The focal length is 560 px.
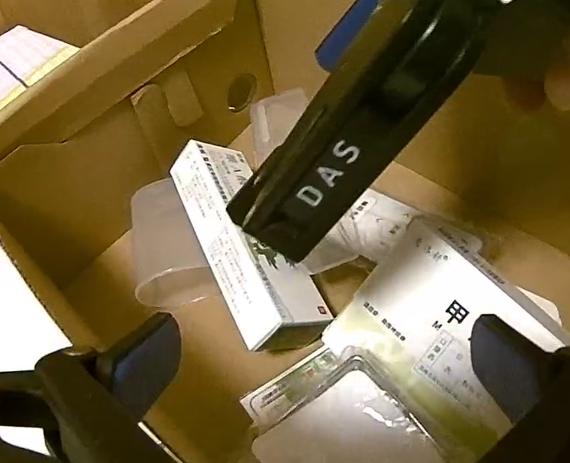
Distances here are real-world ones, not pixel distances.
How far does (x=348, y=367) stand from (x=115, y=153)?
175mm

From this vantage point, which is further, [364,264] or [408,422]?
[364,264]

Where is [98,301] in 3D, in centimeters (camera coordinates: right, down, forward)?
(-10.9, 4.2, 31.4)

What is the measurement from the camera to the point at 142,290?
285 mm

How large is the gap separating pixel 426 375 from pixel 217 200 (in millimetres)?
135

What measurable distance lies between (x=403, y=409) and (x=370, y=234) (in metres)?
0.104

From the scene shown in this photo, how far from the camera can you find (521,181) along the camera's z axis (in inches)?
10.62

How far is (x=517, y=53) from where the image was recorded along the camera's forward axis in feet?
0.429

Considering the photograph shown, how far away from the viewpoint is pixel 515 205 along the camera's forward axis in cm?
28.7

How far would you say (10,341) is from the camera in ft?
1.012

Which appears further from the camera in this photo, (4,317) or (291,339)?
(4,317)

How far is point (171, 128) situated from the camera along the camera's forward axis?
0.321m

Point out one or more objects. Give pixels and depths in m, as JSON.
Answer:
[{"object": "white box", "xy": [439, 316], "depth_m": 0.209}, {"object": "open cardboard box", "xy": [92, 158], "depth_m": 0.291}]

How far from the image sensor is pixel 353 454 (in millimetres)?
188

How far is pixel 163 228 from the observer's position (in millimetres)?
302

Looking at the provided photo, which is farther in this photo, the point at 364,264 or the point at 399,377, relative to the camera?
the point at 364,264

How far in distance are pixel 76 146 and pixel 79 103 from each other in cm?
2.4

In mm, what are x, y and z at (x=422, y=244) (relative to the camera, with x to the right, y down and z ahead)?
(55, 5, 222)
